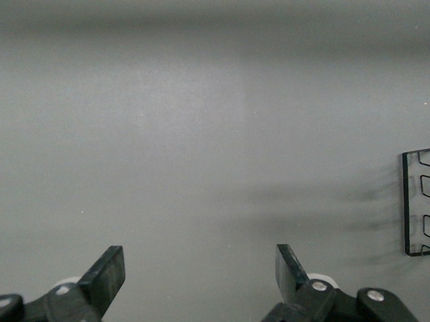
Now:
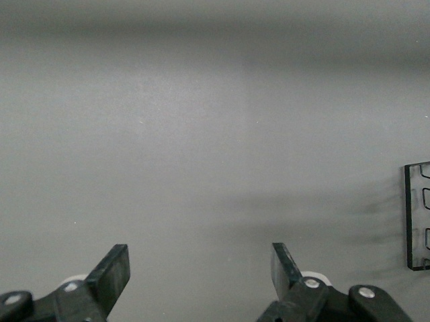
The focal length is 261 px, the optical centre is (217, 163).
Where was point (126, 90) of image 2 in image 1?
[127, 84]
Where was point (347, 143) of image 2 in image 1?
[344, 131]
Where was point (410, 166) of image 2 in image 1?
[407, 154]
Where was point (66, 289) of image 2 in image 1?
on the gripper
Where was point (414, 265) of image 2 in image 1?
[411, 251]
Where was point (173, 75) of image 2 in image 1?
[171, 68]
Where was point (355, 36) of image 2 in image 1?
[353, 24]
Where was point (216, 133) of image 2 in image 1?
[215, 124]
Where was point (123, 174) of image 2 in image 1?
[126, 165]
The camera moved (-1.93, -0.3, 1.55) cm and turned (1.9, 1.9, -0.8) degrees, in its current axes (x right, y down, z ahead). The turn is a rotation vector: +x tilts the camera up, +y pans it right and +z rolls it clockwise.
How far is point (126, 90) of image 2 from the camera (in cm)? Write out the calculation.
Same point in image 1: (127, 84)
Lens distortion: small
Without the rotation = (127, 84) rotated by (-1.9, -1.9, 0.8) degrees = (119, 91)
Shift in x = 119 - 126 = -7 px, too small to triangulate
Estimated depth: about 51.2 cm
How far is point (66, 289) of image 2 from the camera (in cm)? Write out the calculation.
Same point in image 1: it moves with the camera, so can't triangulate
Estimated depth: about 10.5 cm
